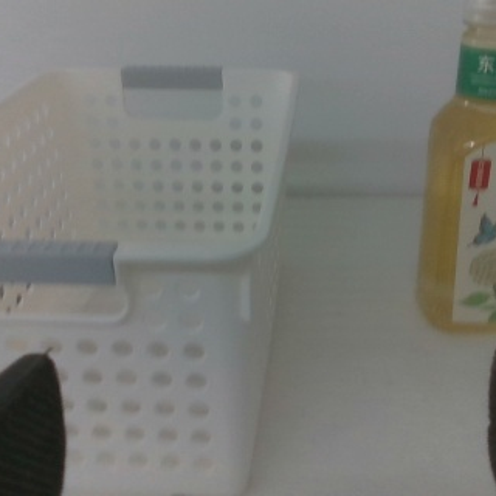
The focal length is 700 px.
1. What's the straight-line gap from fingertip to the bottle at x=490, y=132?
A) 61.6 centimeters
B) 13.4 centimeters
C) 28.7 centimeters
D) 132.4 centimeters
C
